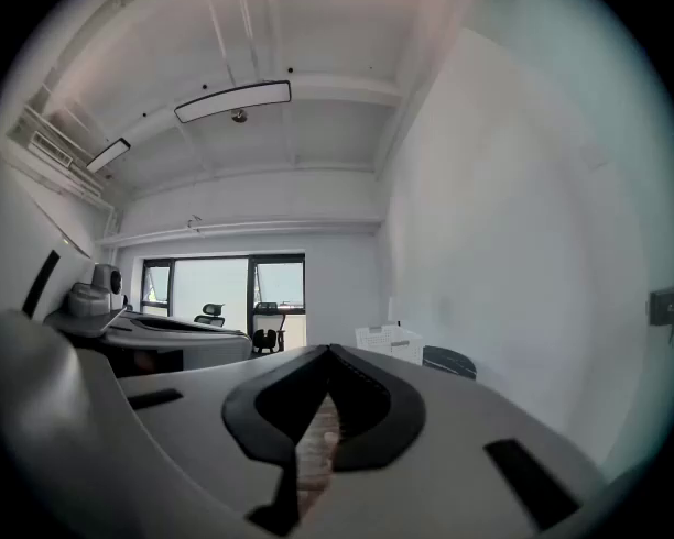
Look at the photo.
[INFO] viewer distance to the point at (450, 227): 0.904 m.
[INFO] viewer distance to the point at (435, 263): 1.086 m.
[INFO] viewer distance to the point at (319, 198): 2.281 m.
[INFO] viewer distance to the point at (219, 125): 1.504 m.
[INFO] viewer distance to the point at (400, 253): 1.620 m.
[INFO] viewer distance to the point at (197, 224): 1.727 m.
